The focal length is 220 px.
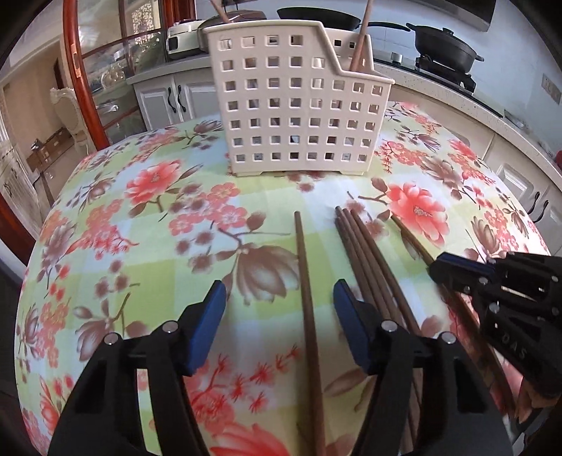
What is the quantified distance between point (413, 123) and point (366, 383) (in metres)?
0.444

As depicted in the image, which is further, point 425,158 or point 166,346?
point 425,158

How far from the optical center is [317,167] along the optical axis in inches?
8.07

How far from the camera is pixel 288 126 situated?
0.170m

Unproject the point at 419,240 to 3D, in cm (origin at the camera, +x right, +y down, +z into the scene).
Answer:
(12.2, 0.8, 16.2)

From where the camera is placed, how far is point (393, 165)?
23.1cm

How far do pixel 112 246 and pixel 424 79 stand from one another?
63.1 cm

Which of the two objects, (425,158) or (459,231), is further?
(425,158)

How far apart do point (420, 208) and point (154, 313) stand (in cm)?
25.2

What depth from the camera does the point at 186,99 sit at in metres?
0.715

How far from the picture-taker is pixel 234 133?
173 mm

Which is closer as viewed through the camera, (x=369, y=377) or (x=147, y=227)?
(x=369, y=377)

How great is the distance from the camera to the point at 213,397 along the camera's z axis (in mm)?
95

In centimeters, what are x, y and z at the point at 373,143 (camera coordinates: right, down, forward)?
(8.8, -8.3, 18.0)

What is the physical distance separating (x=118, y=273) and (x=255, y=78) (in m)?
0.193

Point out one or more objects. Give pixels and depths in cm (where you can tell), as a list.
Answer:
- cream perforated utensil basket [299, 104]: 15.5 cm
- single brown chopstick [307, 299]: 13.5 cm
- rice cooker [183, 39]

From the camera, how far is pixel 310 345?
116 millimetres

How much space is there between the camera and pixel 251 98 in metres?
0.148
